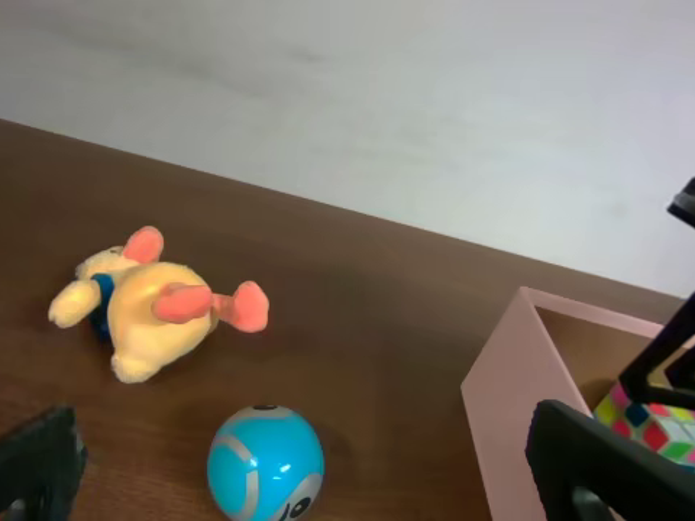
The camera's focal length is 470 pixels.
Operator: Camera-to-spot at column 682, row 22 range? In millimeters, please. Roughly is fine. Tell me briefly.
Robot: Close to 532 mm.
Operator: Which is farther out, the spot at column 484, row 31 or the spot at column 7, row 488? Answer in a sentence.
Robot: The spot at column 484, row 31 is further.
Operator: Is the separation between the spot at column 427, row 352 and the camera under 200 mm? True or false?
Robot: False
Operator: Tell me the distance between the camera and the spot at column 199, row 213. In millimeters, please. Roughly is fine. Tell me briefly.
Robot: Approximately 496 mm.
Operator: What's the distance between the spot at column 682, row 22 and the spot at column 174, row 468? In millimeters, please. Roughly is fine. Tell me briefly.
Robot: About 652 mm, straight-line.
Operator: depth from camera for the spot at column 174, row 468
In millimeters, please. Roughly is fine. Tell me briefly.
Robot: Roughly 250 mm.
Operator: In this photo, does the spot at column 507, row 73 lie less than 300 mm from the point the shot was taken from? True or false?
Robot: False
